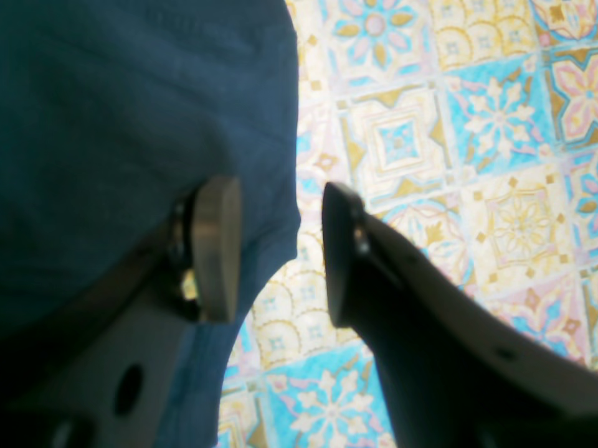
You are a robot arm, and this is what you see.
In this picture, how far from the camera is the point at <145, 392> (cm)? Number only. 7.5
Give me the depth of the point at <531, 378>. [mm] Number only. 50
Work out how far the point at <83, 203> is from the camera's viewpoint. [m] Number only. 0.185
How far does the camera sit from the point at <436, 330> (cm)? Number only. 6.2
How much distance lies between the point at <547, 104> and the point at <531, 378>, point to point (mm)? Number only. 319
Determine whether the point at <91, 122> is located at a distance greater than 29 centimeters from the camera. no
